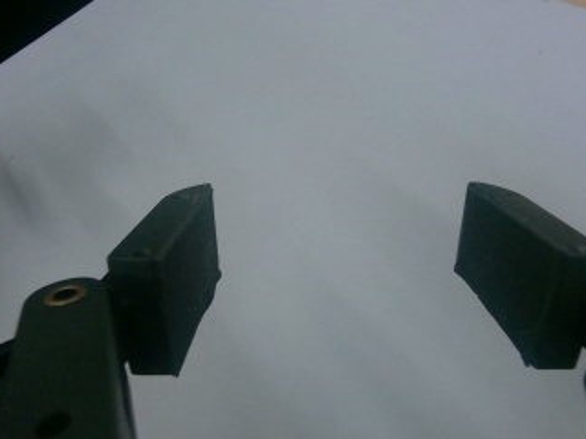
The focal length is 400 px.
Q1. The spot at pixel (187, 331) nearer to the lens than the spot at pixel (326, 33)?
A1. yes

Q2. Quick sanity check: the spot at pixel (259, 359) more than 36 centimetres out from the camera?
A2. no

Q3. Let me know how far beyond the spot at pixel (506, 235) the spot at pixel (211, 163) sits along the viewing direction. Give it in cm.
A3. 20.1 centimetres

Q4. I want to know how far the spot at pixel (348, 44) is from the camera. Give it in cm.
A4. 31.0 centimetres

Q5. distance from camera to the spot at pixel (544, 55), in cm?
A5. 25.4 centimetres

